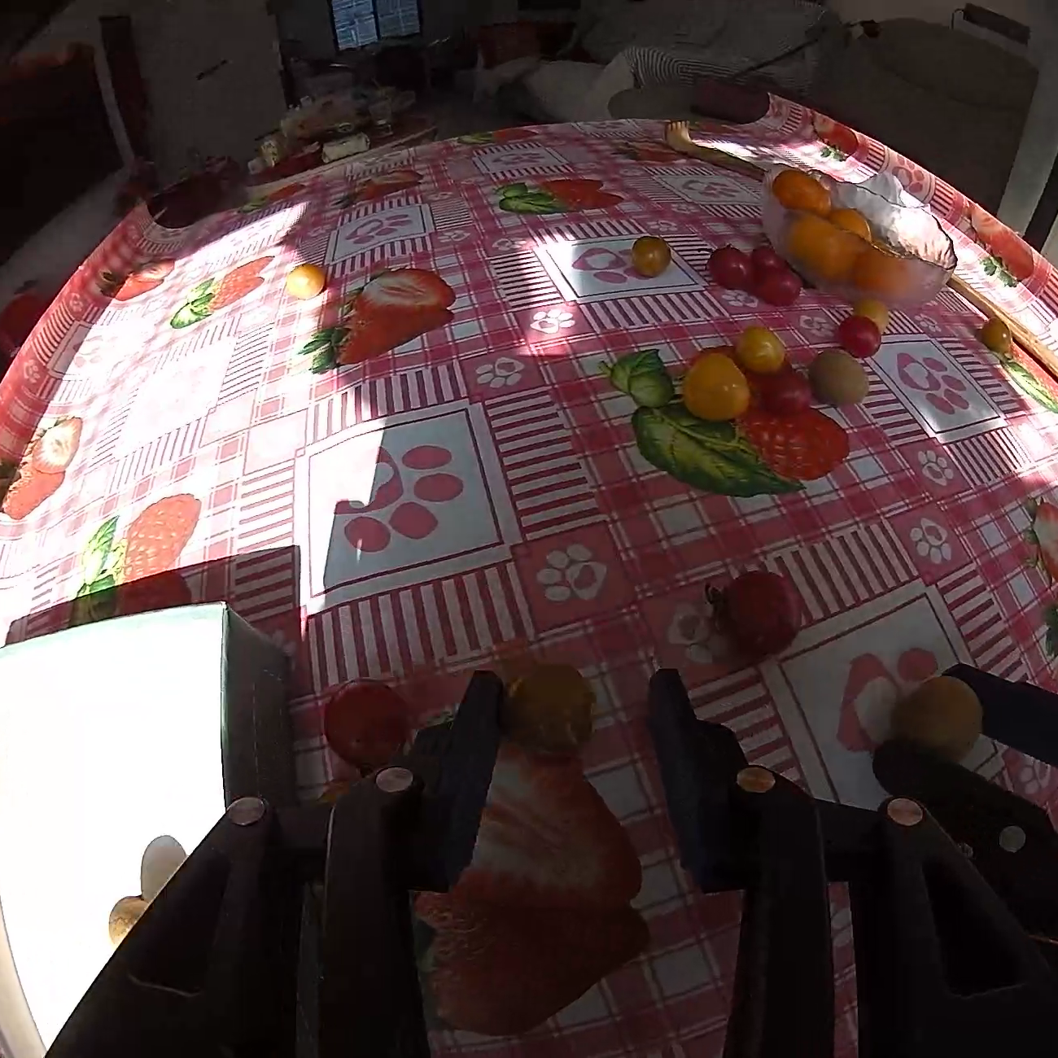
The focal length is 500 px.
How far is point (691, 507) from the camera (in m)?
0.156
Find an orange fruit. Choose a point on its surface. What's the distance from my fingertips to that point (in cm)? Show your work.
Where the fingertips would meet: pixel (574, 687), depth: about 13.1 cm
Orange fruit: pixel (551, 707), depth: about 10.9 cm
Forward = object depth - fingertip depth = 10.9 - 13.1 = -2.2 cm
Right of the fingertips: about -0.5 cm
Down from the fingertips: about -0.1 cm
Total distance = sqrt(forward^2 + right^2 + down^2) = sqrt((-2.2)^2 + (-0.5)^2 + (-0.1)^2) = 2.3 cm
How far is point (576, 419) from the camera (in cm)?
17.5
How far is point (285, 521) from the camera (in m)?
0.156
